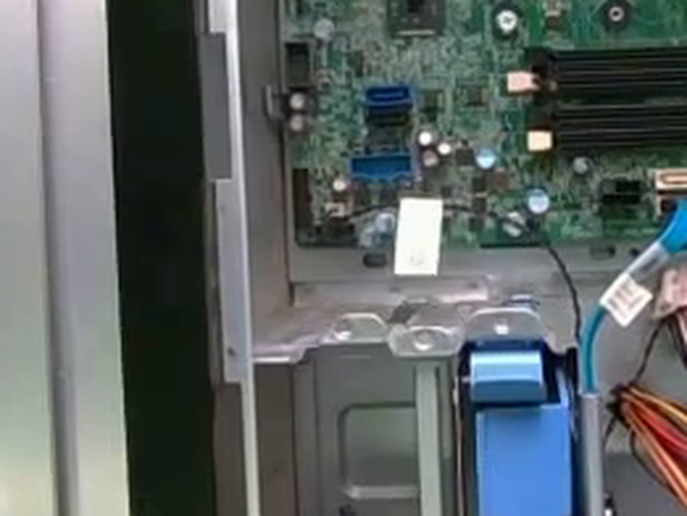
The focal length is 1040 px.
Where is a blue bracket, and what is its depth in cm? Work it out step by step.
Position in the image: (519, 385)
Edge pixels: (475, 436), (570, 431)
Span in pixels = √((570 − 475)² + (436 − 431)²) = 95 px
Real span ≈ 2.1 cm
Depth = focal length × real span ÷ span in pixels = 1040 × 2.1 ÷ 95 = 23.0 cm
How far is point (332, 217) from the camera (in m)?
0.372
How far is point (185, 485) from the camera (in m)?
0.223
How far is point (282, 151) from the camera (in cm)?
37.5
